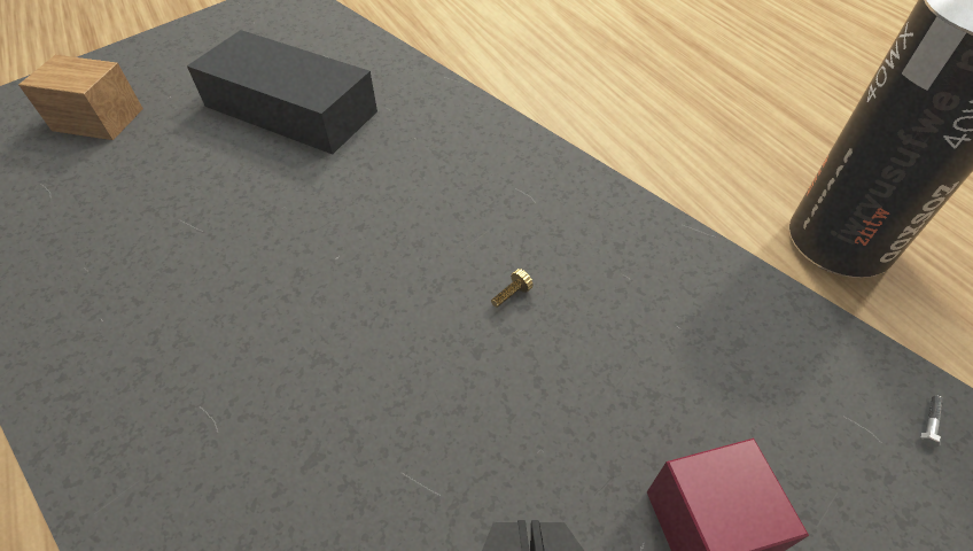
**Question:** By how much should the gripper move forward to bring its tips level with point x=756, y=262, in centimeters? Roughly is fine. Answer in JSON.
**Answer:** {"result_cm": 21}

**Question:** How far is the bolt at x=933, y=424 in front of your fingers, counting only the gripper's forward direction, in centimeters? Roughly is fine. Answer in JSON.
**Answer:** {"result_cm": 13}

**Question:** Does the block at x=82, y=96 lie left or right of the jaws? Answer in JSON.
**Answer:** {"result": "left"}

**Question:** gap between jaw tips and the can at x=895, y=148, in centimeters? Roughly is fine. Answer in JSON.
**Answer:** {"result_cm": 23}

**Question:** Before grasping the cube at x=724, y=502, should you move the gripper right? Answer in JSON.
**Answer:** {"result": true}

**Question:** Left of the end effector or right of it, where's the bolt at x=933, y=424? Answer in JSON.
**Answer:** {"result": "right"}

